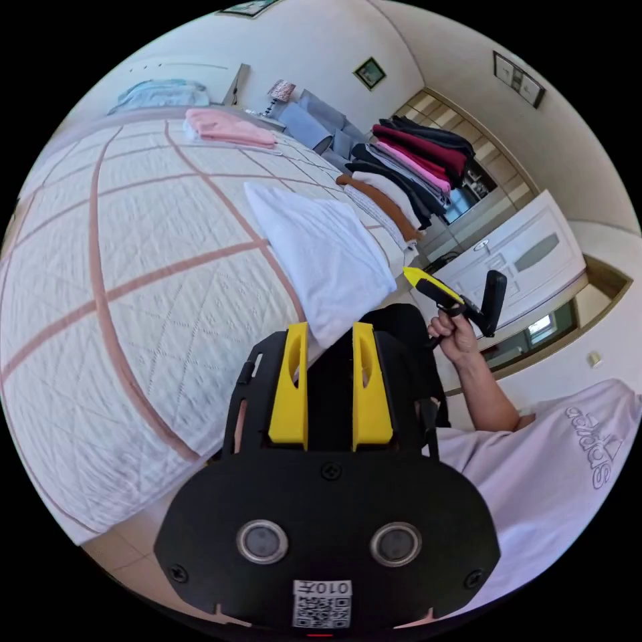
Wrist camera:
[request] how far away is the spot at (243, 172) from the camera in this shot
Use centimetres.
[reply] 33.1 centimetres
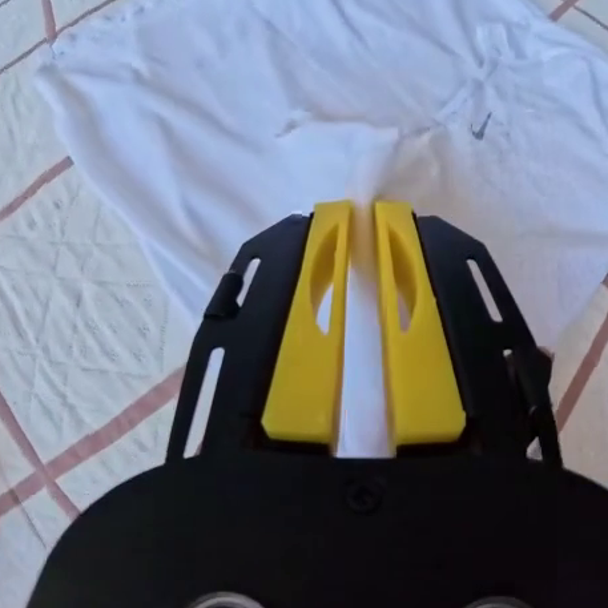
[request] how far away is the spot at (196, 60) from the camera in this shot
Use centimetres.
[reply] 32.3 centimetres
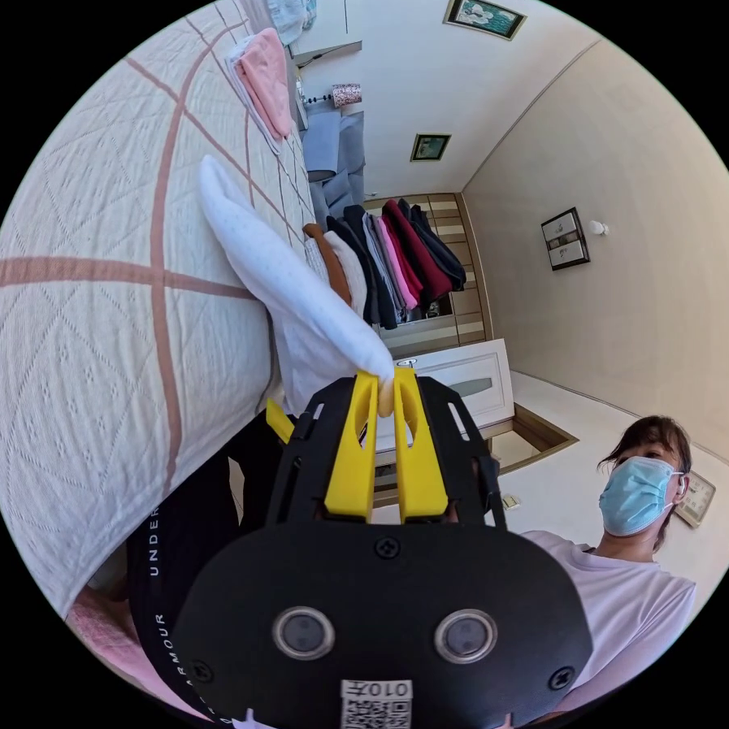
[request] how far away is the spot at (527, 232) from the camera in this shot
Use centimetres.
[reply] 232.7 centimetres
